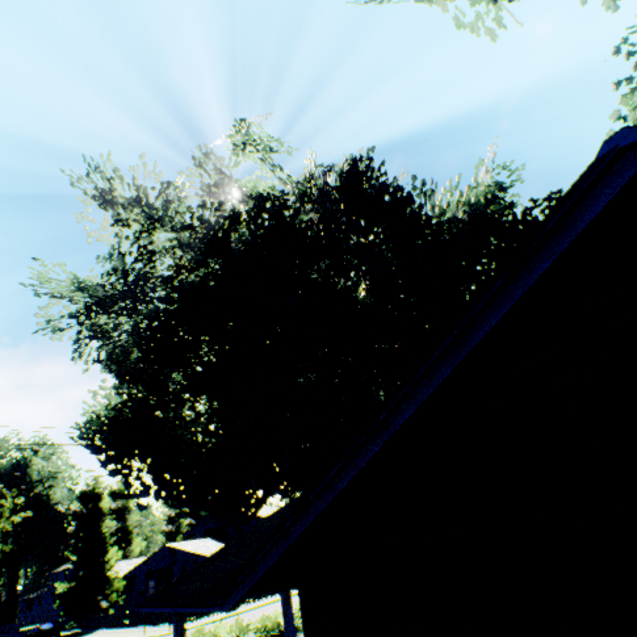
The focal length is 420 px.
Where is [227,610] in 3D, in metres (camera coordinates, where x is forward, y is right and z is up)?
(5.50, -1.21, -3.92)

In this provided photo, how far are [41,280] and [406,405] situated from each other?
17.7 m

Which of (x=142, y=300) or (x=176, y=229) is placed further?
(x=176, y=229)

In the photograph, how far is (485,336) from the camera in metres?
3.00

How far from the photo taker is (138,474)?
16.6 meters

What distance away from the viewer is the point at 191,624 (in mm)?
31156

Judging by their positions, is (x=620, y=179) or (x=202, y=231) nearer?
(x=620, y=179)

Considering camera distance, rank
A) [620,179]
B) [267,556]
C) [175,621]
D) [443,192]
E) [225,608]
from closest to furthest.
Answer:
[620,179] → [267,556] → [225,608] → [175,621] → [443,192]

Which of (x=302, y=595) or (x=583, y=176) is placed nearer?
(x=583, y=176)

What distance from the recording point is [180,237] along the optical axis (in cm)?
1882

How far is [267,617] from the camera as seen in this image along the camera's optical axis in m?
20.3

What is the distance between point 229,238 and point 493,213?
12639 mm

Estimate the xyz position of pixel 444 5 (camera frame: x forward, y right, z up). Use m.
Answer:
(8.95, 2.63, 6.47)

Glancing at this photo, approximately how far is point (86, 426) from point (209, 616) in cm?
2215

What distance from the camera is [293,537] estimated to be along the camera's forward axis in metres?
4.52

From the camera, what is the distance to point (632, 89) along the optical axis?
13667mm

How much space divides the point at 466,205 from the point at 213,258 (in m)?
12.3

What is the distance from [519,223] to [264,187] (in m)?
12.2

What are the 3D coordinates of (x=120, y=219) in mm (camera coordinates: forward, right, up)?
(19320, -8825, 4361)

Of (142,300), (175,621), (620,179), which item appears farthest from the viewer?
(142,300)

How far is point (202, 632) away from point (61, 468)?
70532 mm

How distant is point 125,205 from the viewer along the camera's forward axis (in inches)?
735

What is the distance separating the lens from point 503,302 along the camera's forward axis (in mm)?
2889
